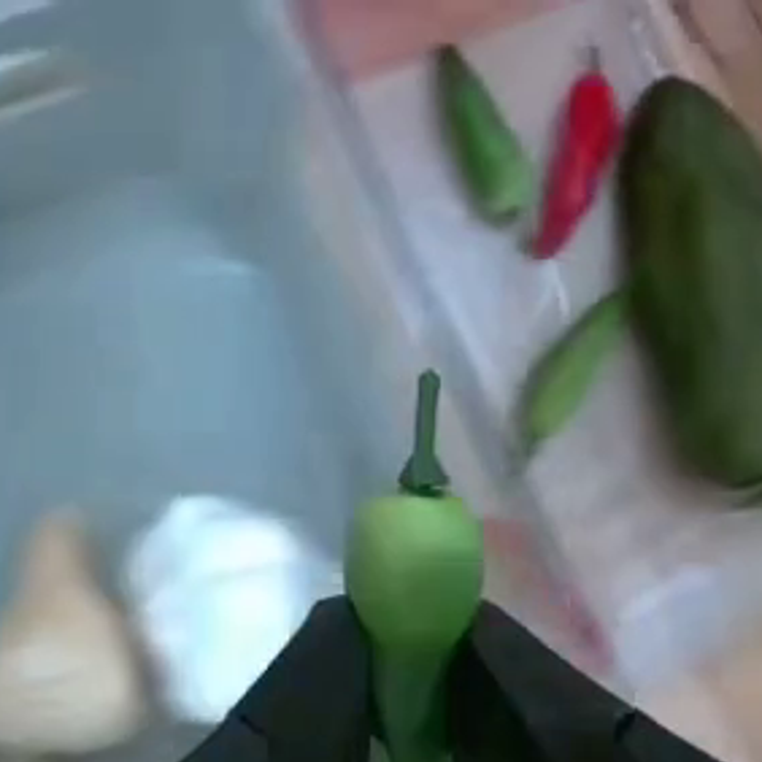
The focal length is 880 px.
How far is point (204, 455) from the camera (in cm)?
25.0
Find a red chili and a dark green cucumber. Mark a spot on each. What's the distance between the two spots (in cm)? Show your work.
Red chili: at (590, 139), depth ≈ 26.2 cm
Dark green cucumber: at (717, 274), depth ≈ 24.0 cm
Difference in the image plane ≈ 5.4 cm
Depth difference = 26.2 - 24.0 = 2.2 cm
Total distance = √(difference in the image plane² + depth difference²) = √(5.4² + 2.2²) = 5.8 cm
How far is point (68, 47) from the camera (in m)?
0.189
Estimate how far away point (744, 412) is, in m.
0.238
